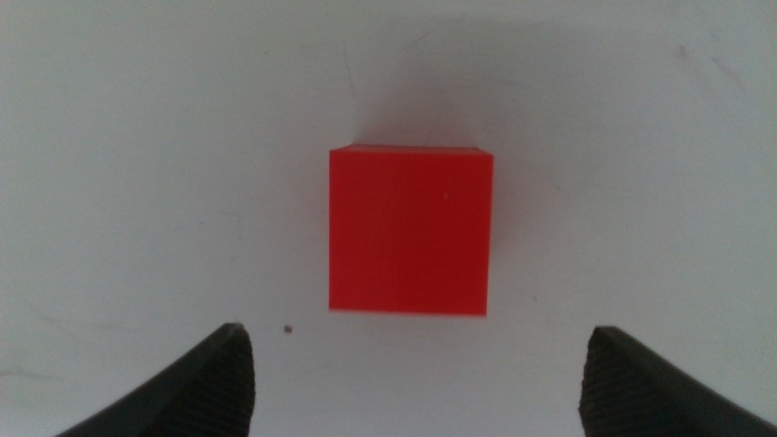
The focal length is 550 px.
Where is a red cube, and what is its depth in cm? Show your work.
Location: (408, 192)
Edge pixels: (330, 226), (488, 232)
Apparent size = √((488 - 330)² + (232 - 226)²) = 158 px
Actual size ≈ 4.8 cm
Distance = focal length × actual size / apparent size = 550 × 4.8 / 158 = 16.7 cm
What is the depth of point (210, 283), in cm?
22.8
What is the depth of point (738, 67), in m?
0.209
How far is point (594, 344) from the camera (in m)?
0.111
